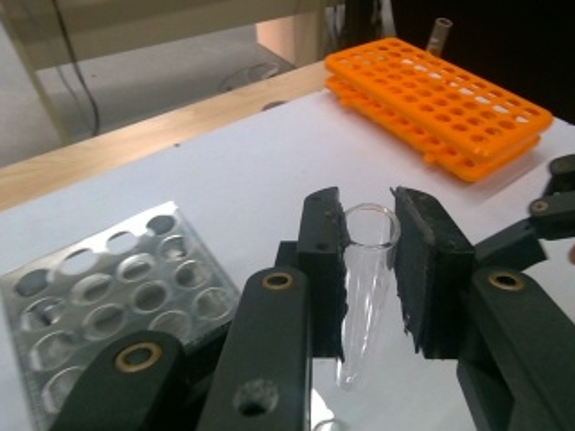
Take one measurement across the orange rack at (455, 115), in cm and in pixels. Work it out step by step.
True size: about 24.7 cm
Opposite edges: (329, 57), (522, 154)
Size in the image = sqrt((522 - 329)^2 + (154 - 57)^2) = 216 px
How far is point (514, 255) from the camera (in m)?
0.166
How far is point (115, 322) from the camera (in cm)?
19.2
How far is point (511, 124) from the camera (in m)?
0.387
